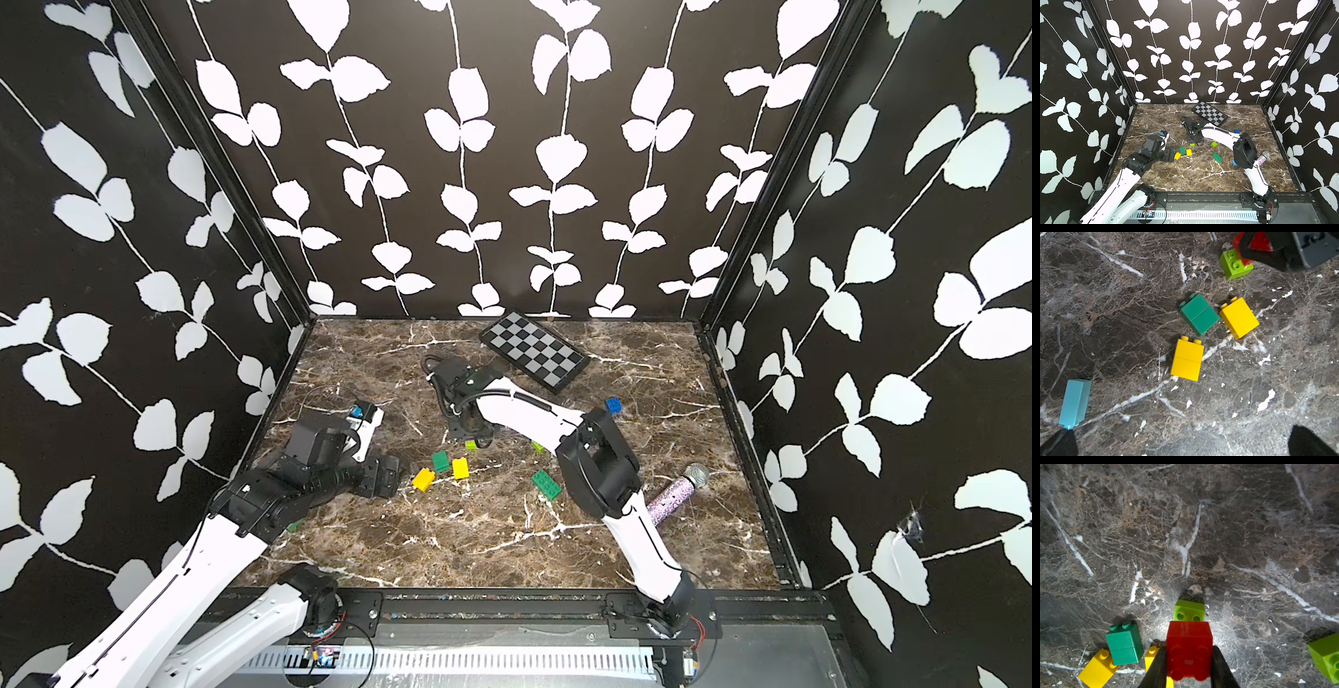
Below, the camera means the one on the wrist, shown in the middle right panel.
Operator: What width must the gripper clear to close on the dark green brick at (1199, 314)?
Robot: 3.4 centimetres or so.
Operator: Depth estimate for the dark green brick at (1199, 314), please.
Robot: I'd say 26.6 centimetres.
